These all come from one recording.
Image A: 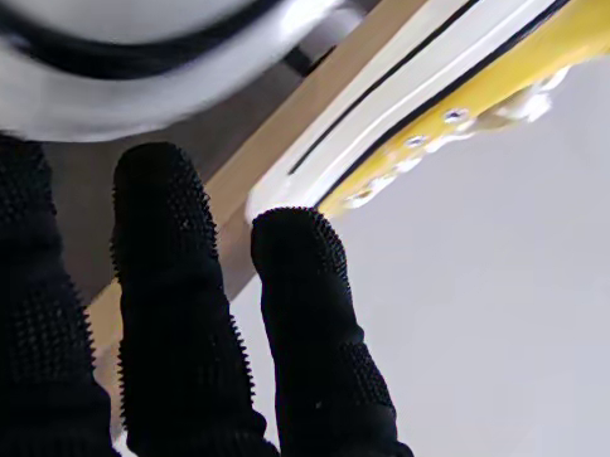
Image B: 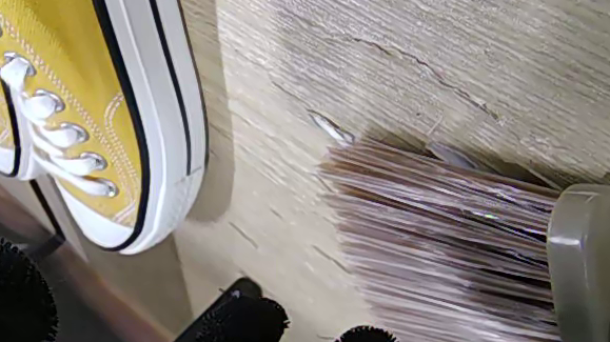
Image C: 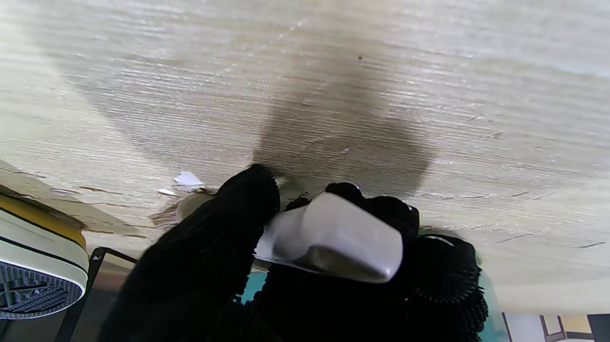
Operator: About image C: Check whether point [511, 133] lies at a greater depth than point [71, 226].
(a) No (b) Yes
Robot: (a)
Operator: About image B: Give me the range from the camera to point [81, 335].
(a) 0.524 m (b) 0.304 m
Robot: (a)
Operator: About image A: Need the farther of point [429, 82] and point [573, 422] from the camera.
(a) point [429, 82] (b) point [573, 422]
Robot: (b)
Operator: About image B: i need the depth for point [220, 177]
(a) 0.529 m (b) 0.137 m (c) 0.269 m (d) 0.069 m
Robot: (c)
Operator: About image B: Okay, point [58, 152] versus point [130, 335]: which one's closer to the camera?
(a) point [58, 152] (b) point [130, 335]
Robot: (a)
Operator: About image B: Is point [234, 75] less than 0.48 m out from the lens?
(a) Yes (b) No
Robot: (a)
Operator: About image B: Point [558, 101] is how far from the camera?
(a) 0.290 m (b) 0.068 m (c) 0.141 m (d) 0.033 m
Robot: (c)
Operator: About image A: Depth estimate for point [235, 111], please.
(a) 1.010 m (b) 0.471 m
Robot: (b)
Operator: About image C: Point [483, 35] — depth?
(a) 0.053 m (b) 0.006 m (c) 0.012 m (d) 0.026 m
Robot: (a)
